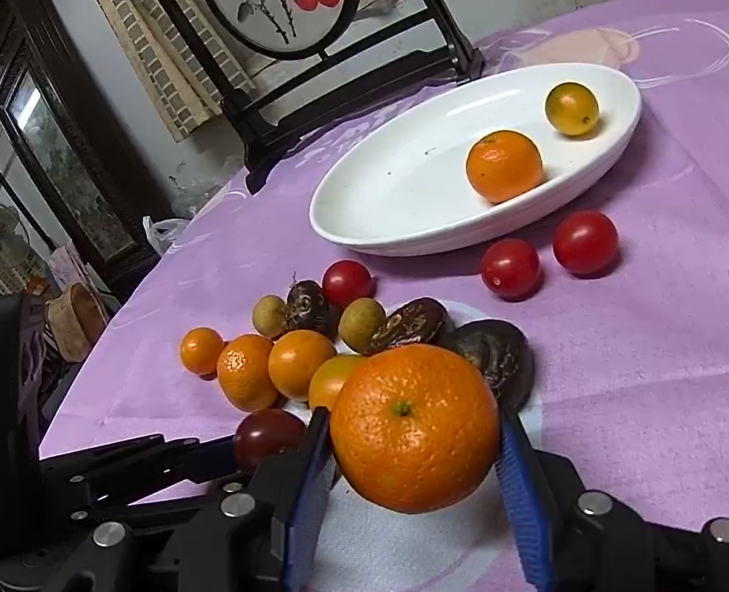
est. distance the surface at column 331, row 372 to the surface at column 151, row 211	1657 millimeters
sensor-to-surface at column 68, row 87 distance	1277 millimeters
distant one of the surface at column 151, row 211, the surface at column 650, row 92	the surface at column 151, row 211
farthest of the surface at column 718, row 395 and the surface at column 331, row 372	the surface at column 331, row 372
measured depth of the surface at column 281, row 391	230 millimeters
